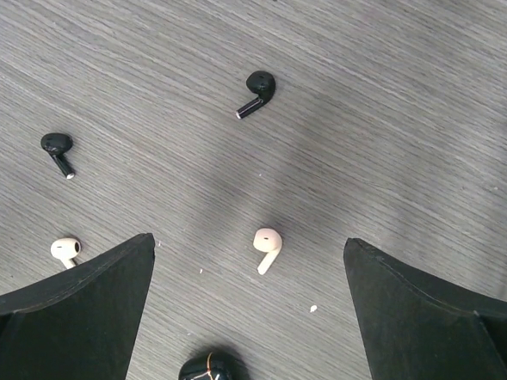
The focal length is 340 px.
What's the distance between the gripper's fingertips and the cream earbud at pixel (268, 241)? I estimate 0.064 meters.
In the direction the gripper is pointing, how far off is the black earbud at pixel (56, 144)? The black earbud at pixel (56, 144): 0.092 meters.
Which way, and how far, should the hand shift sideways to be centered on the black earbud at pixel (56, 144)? 0.129 meters left to line up with the black earbud at pixel (56, 144).
